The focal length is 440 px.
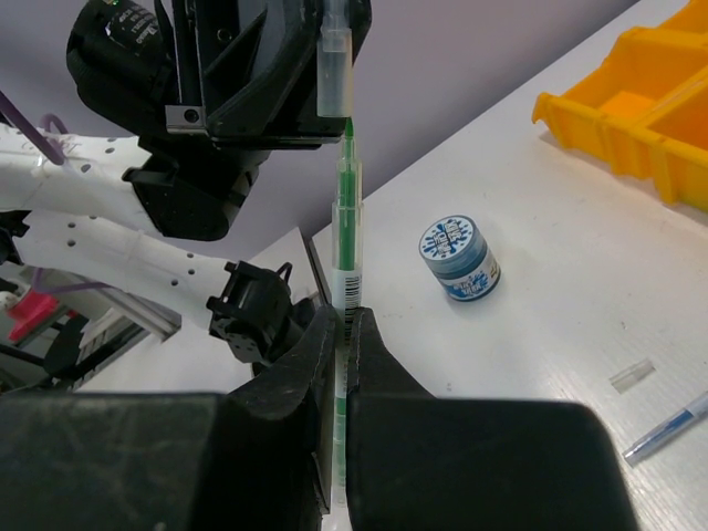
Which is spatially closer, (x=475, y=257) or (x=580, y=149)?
(x=475, y=257)

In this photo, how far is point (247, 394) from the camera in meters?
0.08

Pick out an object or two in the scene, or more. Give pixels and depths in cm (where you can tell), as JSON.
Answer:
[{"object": "thin pen", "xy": [669, 429], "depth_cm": 29.9}, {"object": "clear cap", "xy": [334, 72]}, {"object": "round grey-blue roll", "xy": [458, 256], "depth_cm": 42.4}, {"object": "green pen", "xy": [349, 221], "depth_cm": 13.3}]

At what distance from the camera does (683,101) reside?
37.9cm

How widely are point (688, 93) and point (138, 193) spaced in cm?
46.6

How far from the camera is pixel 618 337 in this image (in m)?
0.36

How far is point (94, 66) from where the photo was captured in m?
0.23

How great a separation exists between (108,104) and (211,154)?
0.212ft

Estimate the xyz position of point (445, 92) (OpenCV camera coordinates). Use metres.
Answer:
(0.133, -0.277, 0.705)

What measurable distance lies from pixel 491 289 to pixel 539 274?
0.05 metres

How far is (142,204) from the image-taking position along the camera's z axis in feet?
1.04

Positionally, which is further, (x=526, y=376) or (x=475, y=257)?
(x=475, y=257)

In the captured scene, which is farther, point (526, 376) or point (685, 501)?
point (526, 376)

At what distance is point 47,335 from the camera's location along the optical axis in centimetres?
169.2

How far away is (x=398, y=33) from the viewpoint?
0.64 metres

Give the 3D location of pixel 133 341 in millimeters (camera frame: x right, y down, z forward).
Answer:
(-462, 158, 864)

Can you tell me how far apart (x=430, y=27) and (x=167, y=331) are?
2.198 ft

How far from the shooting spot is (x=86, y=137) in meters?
0.34
